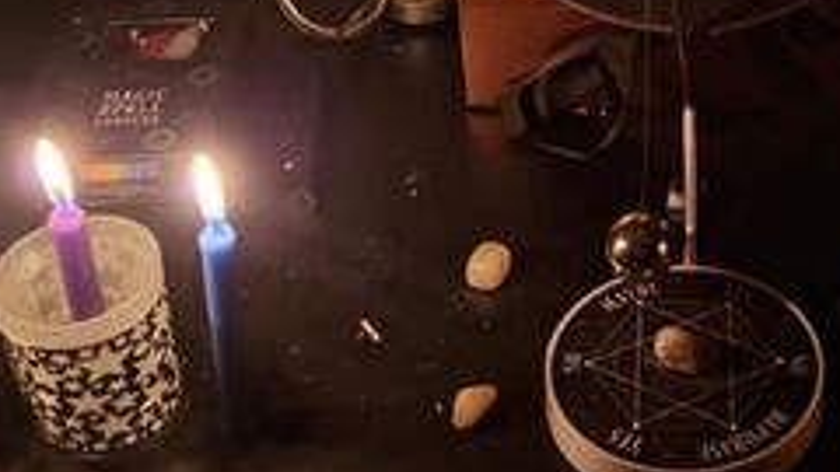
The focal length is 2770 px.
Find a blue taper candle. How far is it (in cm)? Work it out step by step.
Position in the image: (218, 281)
Endpoints: (201, 155), (232, 424)
Apparent size = √((232 - 201)² + (424 - 155)²) = 271 px
Real size ≈ 8.5 cm
Depth = focal length · real size / apparent size = 2770 · 8.5 / 271 = 86.9 cm
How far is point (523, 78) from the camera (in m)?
1.024
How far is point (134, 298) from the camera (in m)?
0.881
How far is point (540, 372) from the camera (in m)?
0.928
